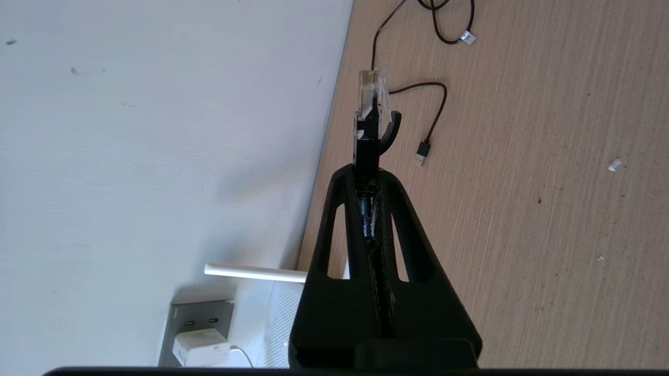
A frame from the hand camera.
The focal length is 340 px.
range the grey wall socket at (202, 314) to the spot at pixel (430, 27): 19 inches
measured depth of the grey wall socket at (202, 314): 18 inches
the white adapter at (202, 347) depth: 16 inches
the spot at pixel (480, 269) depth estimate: 14 inches
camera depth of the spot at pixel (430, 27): 18 inches
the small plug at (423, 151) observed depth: 17 inches
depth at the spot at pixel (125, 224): 15 inches
